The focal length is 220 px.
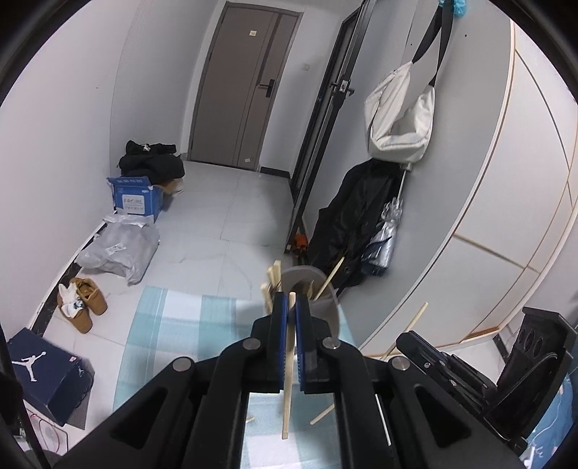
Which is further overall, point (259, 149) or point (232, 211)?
point (259, 149)

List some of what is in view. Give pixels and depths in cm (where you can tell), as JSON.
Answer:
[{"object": "grey cylindrical holder", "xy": [317, 283], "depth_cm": 31.4}, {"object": "blue-and-white checked cloth", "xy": [173, 324], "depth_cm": 34.8}, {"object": "single wooden chopstick", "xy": [288, 364]}]

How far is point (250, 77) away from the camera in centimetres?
181.1

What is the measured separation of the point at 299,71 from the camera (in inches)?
70.68

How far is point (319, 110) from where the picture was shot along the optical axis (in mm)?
1828

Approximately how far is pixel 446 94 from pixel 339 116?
2.673 ft

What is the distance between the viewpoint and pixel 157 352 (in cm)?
29.4

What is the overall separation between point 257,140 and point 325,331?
251.0cm

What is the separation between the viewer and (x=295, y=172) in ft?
7.36

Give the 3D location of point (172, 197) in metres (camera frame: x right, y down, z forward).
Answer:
(-0.877, -0.372, 1.514)

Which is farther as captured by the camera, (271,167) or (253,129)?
(271,167)

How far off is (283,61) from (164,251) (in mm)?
2148

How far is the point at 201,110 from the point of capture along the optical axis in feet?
6.49

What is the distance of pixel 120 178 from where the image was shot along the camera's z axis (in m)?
0.92

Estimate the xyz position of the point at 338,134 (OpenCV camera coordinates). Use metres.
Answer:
(0.278, -0.609, 1.086)

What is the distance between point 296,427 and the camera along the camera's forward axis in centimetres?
26.0

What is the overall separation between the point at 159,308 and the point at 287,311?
0.36 metres

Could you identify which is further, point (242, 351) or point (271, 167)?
point (271, 167)
